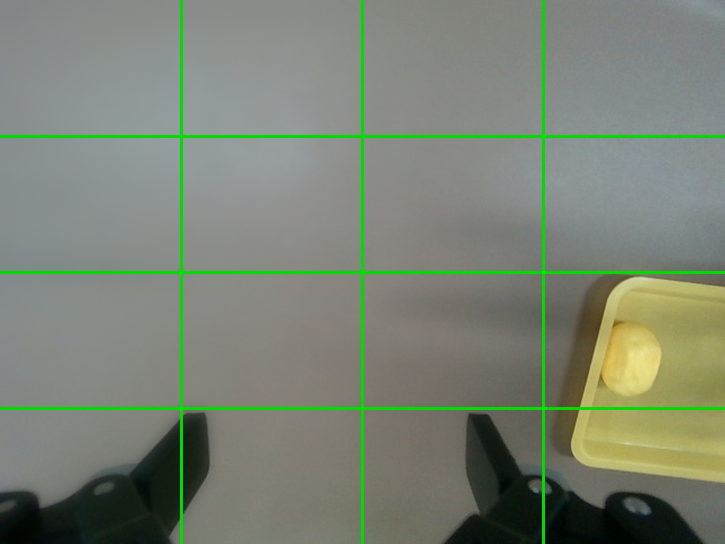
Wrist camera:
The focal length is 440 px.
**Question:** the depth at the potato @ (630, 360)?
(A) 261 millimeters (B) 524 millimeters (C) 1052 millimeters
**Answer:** B

